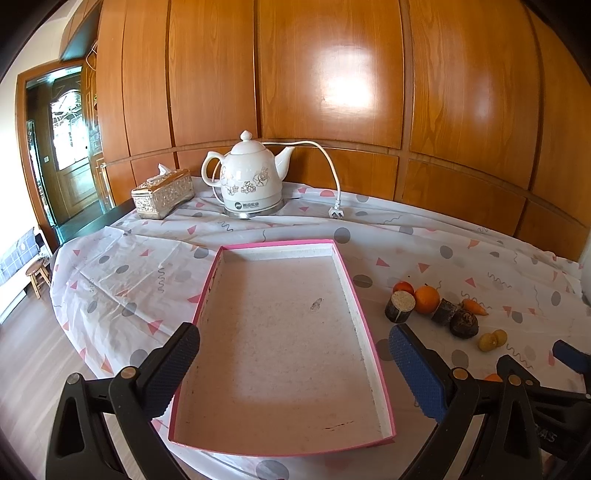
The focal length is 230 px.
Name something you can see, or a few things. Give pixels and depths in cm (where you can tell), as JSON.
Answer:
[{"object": "pink-rimmed shallow tray", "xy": [364, 321], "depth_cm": 22.8}, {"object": "silver tissue box", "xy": [163, 194], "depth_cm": 53.6}, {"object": "white electric kettle", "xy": [248, 183], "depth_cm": 46.9}, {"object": "floor", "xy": [33, 332]}]

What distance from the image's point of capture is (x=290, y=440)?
0.151 m

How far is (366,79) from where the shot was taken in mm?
381

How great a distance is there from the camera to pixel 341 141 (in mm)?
499

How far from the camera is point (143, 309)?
280 mm

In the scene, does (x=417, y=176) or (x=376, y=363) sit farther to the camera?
(x=417, y=176)

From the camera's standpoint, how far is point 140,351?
0.221 metres

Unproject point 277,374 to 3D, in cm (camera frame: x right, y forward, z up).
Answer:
(-1.7, 21.0, -11.9)

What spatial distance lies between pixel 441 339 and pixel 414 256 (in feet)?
0.620

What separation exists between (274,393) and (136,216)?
2.197 feet

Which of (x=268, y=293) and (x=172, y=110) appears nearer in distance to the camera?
(x=268, y=293)

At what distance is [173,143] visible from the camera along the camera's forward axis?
68.1 centimetres

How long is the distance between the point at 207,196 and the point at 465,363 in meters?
0.717

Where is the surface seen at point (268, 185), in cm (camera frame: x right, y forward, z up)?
(-5.7, 48.8, 16.1)

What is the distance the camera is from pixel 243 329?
0.257 m

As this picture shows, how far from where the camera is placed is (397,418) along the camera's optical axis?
0.527ft

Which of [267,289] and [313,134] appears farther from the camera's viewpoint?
[313,134]

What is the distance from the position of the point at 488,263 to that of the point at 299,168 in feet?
1.714
